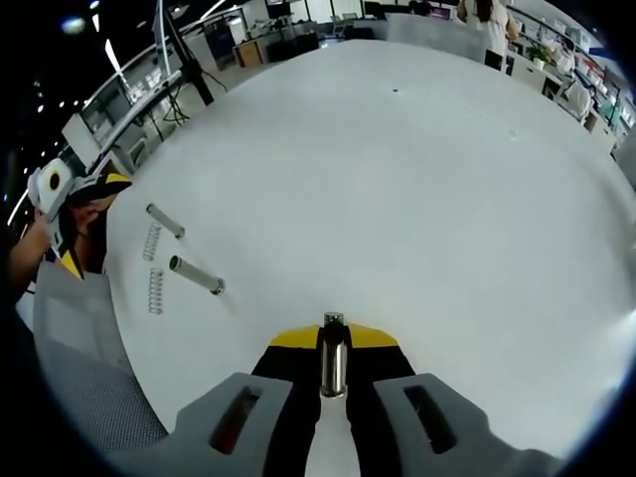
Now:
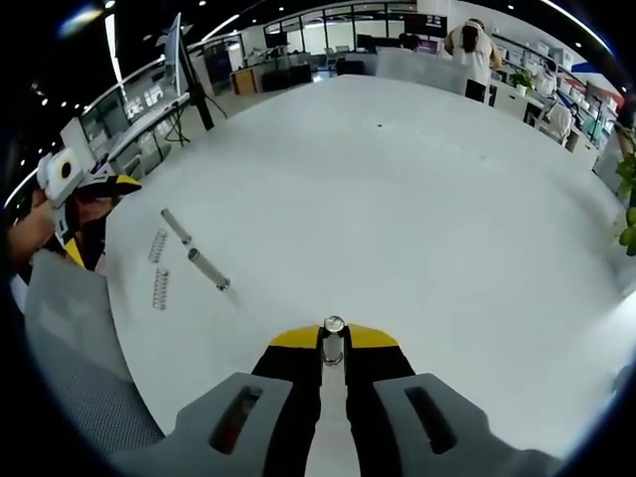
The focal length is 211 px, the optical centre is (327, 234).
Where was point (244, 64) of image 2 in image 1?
[248, 36]
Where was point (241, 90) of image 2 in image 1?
[247, 63]
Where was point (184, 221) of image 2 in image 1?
[179, 210]
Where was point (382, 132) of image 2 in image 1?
[395, 98]
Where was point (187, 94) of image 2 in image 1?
[178, 73]
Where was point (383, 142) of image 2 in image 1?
[398, 110]
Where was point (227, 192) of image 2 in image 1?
[222, 174]
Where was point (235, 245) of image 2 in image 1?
[229, 239]
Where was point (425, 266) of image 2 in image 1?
[449, 268]
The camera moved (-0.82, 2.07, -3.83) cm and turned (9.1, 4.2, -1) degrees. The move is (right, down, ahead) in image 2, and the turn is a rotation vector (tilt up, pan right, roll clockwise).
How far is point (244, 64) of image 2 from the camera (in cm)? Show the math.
In image 1: (248, 36)
Lens distortion: too large to triangulate
Depth by eye ≈ 349.0 cm
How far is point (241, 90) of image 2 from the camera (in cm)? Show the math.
In image 1: (247, 63)
Lens distortion: too large to triangulate
Depth by eye ≈ 369.2 cm
